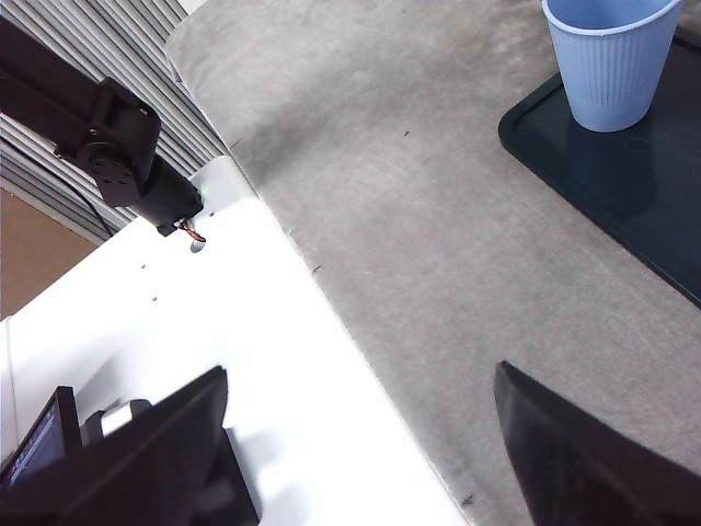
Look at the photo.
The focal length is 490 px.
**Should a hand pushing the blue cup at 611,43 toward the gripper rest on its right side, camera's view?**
yes

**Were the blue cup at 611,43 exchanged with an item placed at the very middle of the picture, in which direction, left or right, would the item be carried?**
right

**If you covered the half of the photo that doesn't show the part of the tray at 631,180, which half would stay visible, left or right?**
right

